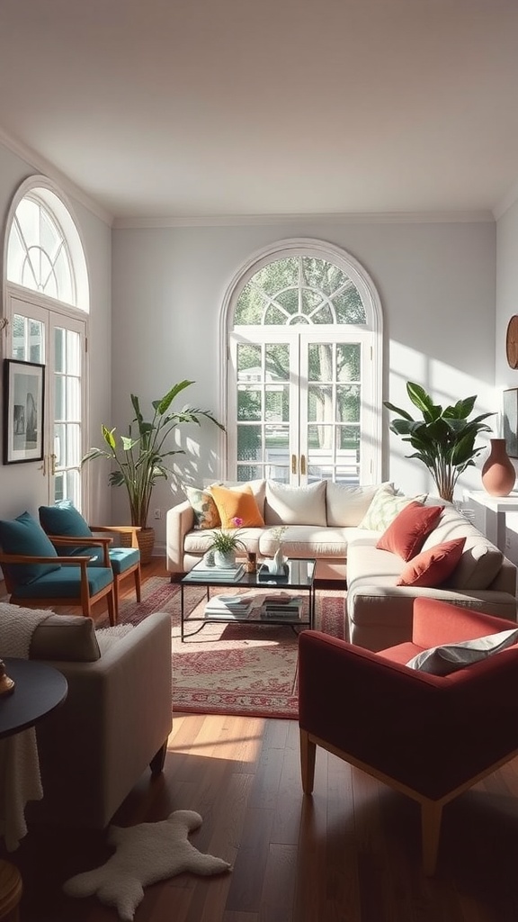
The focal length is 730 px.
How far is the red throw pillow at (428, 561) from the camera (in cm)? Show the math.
Opposite edges: (396, 584), (462, 555)
Real size ~ 36.9 cm
Apparent size = sqrt((462 - 396)**2 + (584 - 555)**2) = 72 px
Depth = focal length * real size / apparent size = 730 * 36.9 / 72 = 374.1 cm
